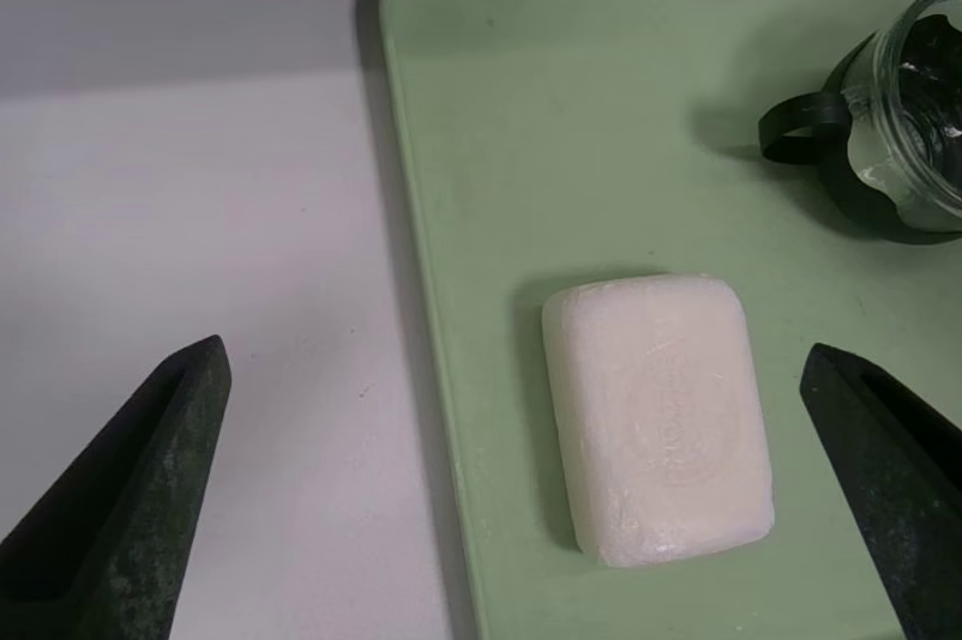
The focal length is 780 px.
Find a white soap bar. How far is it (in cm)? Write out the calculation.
Pixel: (657, 415)
Edges: (635, 277), (682, 558)
Size in pixels = √((682 − 635)² + (558 − 277)²) = 285 px
Physical size ≈ 8.5 cm
Depth = focal length × physical size / size in pixels = 780 × 8.5 / 285 = 23.3 cm
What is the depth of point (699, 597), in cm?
25.6
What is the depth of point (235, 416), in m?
0.24
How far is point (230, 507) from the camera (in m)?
0.23
